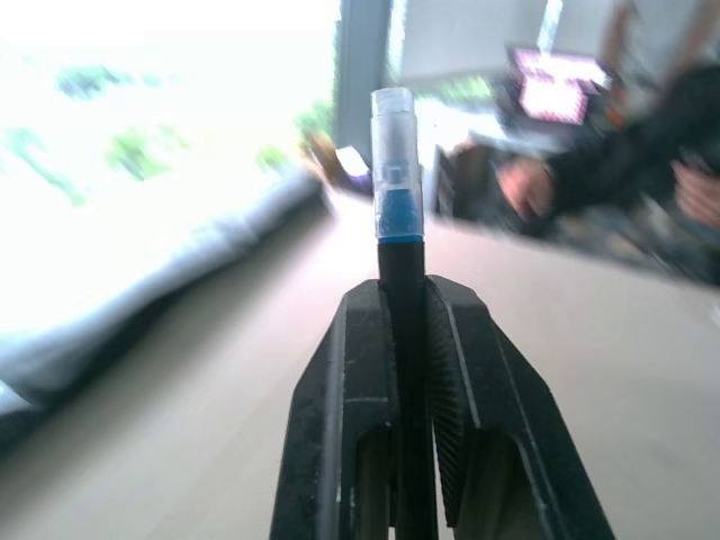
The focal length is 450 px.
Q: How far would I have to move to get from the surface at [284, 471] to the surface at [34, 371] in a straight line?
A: 0.320 meters.
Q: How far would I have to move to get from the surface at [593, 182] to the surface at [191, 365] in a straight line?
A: 0.810 meters.
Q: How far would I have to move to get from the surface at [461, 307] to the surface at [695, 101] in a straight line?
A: 1.001 meters.
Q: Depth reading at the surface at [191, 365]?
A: 0.364 meters.
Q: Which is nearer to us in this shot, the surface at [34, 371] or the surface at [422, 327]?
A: The surface at [422, 327].
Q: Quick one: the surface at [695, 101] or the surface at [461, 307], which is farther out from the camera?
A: The surface at [695, 101].
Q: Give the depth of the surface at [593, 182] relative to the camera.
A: 0.855 meters.
